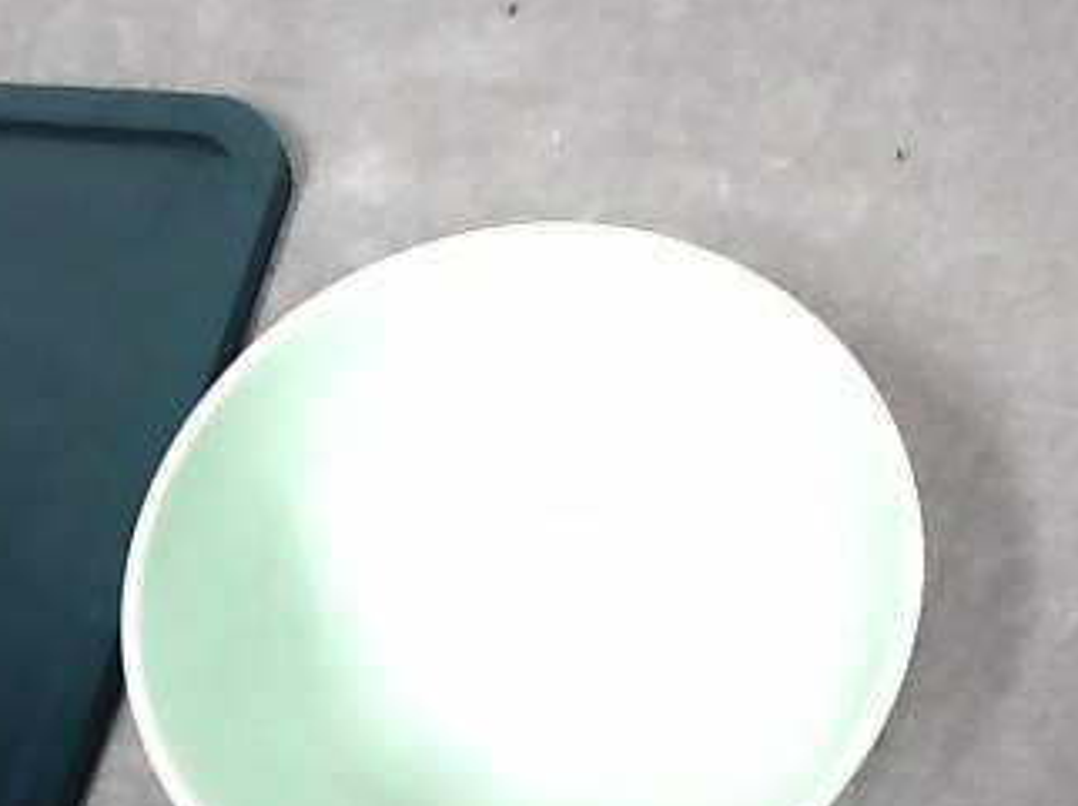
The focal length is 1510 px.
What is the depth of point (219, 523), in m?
0.295
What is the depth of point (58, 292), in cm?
36.2
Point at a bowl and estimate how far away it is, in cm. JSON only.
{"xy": [527, 580], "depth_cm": 31.6}
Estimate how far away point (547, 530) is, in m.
0.319
